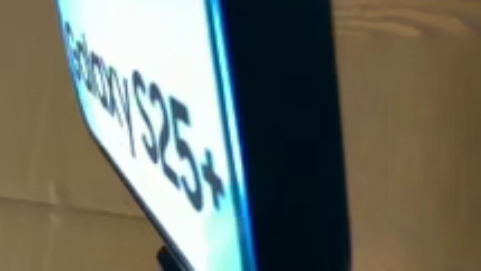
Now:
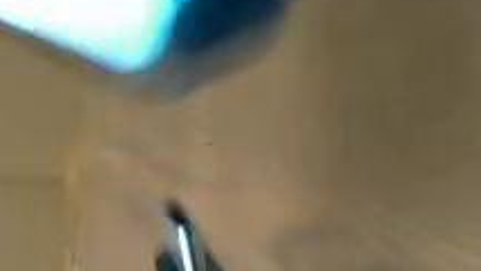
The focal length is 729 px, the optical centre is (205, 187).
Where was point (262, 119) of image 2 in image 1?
[383, 199]
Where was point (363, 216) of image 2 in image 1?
out of view
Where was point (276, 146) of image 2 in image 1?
[394, 228]
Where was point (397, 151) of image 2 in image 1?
out of view
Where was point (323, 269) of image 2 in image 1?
out of view
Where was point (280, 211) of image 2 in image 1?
out of view
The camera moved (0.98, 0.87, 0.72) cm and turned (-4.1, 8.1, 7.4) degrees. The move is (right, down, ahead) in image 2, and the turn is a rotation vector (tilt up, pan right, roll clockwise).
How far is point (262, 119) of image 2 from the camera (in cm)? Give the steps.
Same point in image 1: (383, 199)
Lens distortion: small
Corrected for the turn = (383, 199) rotated by (4.1, -8.1, -7.4) degrees = (274, 131)
Disparity in x = 274 − 262 = 12 px
Pixels from centre = 274 − 205 = 69 px
Depth = (focal length × move right − pixels from centre × move ahead) ÷ disparity = (729 × 0.98 − 69 × 0.72) ÷ 12 = (714.42 − 49.68) ÷ 12 = 664.74 ÷ 12 = 55.4 cm
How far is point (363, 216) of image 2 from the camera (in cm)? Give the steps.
Same point in image 1: out of view, so can't triangulate
Depth by eye ≈ 44.5 cm
